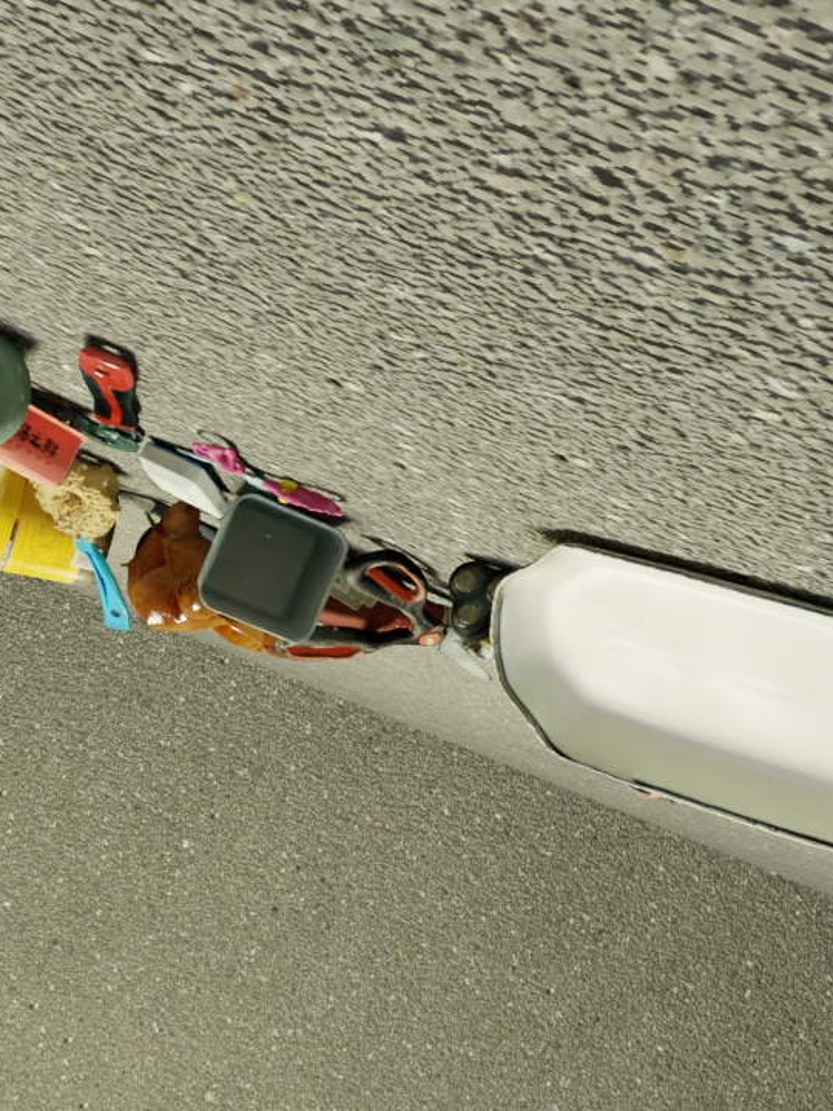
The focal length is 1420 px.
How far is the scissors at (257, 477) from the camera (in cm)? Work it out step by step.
Edges: (197, 443), (343, 518)
True size across the line of sight ≈ 11.4 cm
Size in pixels = √((343 − 197)² + (518 − 443)²) = 164 px
Distance = focal length × true size / size in pixels = 1420 × 11.4 / 164 = 98.7 cm
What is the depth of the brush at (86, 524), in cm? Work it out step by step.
Edges: (39, 482), (123, 631)
True size across the line of sight ≈ 15.7 cm
Size in pixels = √((123 − 39)² + (631 − 482)²) = 171 px
Distance = focal length × true size / size in pixels = 1420 × 15.7 / 171 = 130.4 cm
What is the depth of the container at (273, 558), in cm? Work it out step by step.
Edges: (212, 540), (329, 592)
True size across the line of sight ≈ 9.7 cm
Size in pixels = √((329 − 212)² + (592 − 540)²) = 128 px
Distance = focal length × true size / size in pixels = 1420 × 9.7 / 128 = 107.6 cm
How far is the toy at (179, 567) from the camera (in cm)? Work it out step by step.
Edges: (173, 504), (267, 653)
True size across the line of sight ≈ 15.7 cm
Size in pixels = √((267 − 173)² + (653 − 504)²) = 176 px
Distance = focal length × true size / size in pixels = 1420 × 15.7 / 176 = 126.7 cm
